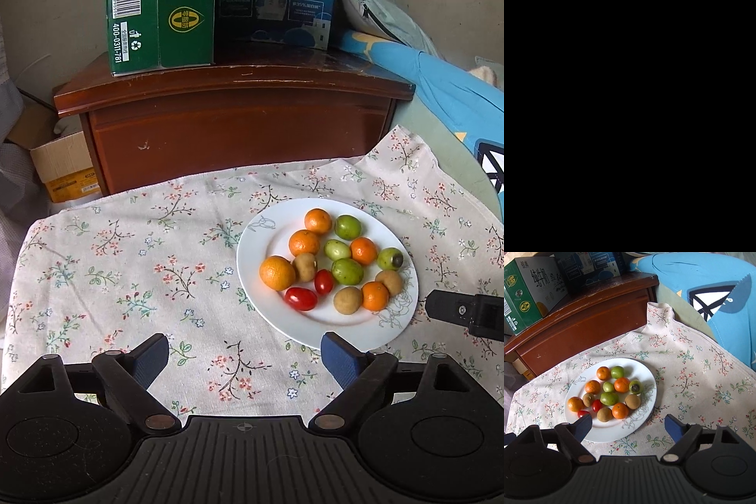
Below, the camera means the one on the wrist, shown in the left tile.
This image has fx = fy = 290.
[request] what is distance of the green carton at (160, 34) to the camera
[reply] 22.7 cm
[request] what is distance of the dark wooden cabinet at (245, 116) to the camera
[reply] 34.4 cm
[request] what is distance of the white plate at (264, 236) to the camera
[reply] 32.0 cm
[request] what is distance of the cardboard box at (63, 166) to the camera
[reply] 41.3 cm
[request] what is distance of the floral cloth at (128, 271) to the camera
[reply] 29.3 cm
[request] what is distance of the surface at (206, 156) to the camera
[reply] 37.6 cm
